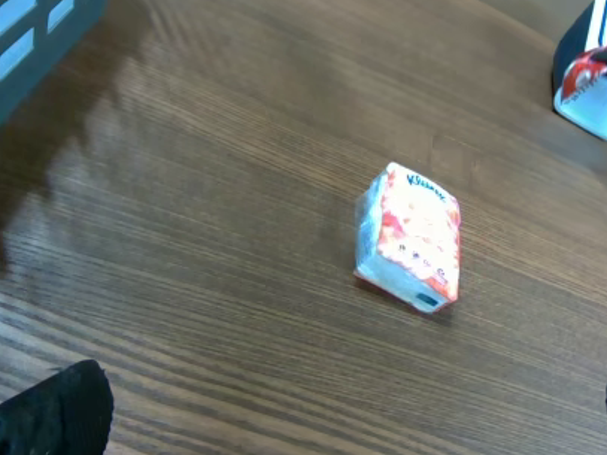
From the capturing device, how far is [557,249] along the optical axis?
13.14 inches

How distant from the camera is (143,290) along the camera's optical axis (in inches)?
8.85

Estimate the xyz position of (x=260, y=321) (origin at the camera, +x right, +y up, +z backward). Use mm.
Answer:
(-20, -44, -233)

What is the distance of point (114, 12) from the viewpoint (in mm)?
319

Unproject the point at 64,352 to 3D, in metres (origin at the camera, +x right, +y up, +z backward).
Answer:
(-0.092, -0.049, -0.202)

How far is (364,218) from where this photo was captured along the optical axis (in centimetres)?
27.2

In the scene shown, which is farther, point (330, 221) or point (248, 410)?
point (330, 221)

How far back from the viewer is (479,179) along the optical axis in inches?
13.67

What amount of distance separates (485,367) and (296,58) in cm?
24.6

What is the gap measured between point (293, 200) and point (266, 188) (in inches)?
0.65

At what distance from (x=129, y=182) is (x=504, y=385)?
0.225 m

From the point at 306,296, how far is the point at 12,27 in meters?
0.165

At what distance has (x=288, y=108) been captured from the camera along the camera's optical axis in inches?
12.69

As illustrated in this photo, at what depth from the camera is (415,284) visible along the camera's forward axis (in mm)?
242

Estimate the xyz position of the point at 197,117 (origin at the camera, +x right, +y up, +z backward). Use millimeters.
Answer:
(-61, 65, -292)

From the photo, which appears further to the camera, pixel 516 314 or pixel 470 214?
pixel 470 214

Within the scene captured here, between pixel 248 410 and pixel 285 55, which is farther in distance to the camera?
pixel 285 55

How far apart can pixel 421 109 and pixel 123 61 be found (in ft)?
0.698

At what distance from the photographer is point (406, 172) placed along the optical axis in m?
0.274

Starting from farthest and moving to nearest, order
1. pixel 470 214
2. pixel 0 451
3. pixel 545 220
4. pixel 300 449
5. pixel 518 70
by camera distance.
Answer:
pixel 518 70, pixel 545 220, pixel 470 214, pixel 300 449, pixel 0 451

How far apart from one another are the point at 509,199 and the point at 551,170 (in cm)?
7.4

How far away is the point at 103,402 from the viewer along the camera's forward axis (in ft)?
0.323

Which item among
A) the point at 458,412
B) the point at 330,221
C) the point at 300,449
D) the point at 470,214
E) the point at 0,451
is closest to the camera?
the point at 0,451
